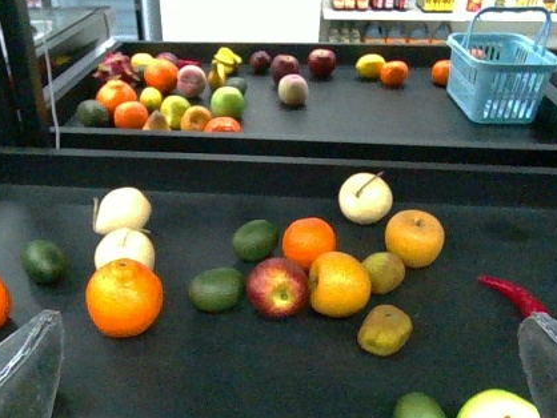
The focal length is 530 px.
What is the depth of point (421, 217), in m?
0.81
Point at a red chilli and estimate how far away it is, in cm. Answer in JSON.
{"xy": [511, 292], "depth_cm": 73.0}
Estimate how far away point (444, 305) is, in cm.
72.9
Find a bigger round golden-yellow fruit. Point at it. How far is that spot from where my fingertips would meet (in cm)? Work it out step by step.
Where the fingertips would meet: at (285, 331), depth: about 10.0 cm
Bigger round golden-yellow fruit: at (415, 237), depth: about 77.7 cm
Ahead = object depth - fingertip depth = 77.7 - 10.0 = 67.7 cm
Right of the fingertips: about 24.3 cm
Down from the fingertips: about 1.4 cm
Total distance = sqrt(ahead^2 + right^2 + down^2) = sqrt(67.7^2 + 24.3^2 + 1.4^2) = 71.9 cm
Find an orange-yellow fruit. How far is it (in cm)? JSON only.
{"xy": [340, 282], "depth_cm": 69.0}
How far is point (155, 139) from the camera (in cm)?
107.5
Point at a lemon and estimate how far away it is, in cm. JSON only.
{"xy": [369, 65], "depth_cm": 158.1}
